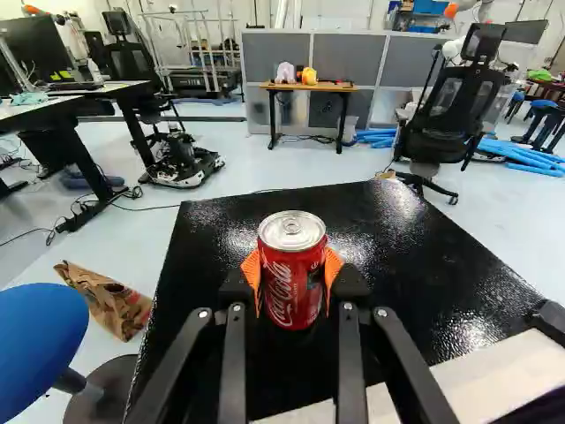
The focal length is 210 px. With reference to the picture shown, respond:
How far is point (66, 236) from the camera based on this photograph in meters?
1.435

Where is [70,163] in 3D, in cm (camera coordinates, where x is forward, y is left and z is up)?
(237.1, 256.7, 67.3)

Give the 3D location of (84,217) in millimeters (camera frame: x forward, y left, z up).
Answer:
(1529, 1535, 30)

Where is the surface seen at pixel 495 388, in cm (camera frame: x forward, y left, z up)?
(18.1, -18.5, -15.0)

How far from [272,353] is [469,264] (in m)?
0.288

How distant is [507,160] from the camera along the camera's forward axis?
2.488 metres

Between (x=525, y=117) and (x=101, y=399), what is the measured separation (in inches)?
277.63

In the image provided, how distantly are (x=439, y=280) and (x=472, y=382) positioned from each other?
114mm

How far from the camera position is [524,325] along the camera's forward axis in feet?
0.736

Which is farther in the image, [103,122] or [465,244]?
[103,122]

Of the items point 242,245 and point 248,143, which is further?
point 248,143

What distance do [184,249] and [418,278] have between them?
33.1cm

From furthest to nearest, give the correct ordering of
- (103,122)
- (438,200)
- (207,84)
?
1. (207,84)
2. (103,122)
3. (438,200)

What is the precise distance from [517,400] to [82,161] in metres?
2.142

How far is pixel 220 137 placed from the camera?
3.042 m

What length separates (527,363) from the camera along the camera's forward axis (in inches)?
7.68

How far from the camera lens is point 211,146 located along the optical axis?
108.97 inches

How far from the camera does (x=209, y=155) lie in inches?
85.05

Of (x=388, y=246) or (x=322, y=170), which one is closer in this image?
(x=388, y=246)

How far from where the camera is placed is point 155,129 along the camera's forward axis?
2633mm

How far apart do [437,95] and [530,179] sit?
187.7 centimetres

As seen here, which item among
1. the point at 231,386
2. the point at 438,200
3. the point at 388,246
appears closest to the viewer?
the point at 231,386

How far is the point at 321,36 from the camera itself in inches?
91.74
